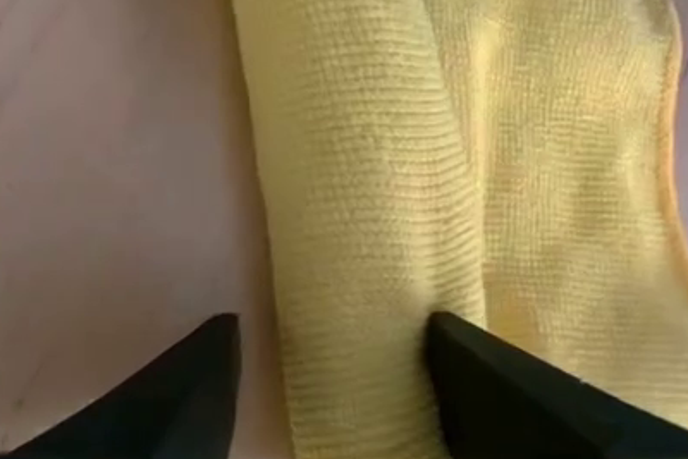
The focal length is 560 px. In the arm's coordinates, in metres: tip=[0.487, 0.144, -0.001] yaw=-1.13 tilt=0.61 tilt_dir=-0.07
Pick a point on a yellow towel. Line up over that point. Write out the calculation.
Yellow towel: at (461, 52)
Going straight down, the gripper lands at: (332, 337)
Offset right in the picture ≈ 0.033 m
Offset up in the picture ≈ 0.066 m
Picture right, in the arm's axes = (cos(yaw), sin(yaw)) = (cos(-1.13), sin(-1.13)) = (0.427, -0.904)
Picture up, in the arm's axes = (-sin(yaw), cos(yaw)) = (0.904, 0.427)
Move = offset right · picture right + offset up · picture up = 0.033 · (0.427, -0.904) + 0.066 · (0.904, 0.427) = (0.074, -0.002) m
New position = tip + move = (0.487, 0.144) + (0.074, -0.002) = (0.561, 0.142) m
Length of the move = √(0.074² + (-0.002)²) = 0.074 m
Lined up before the move (within 0.02 m)? 0.074 ≥ 0.02, so no
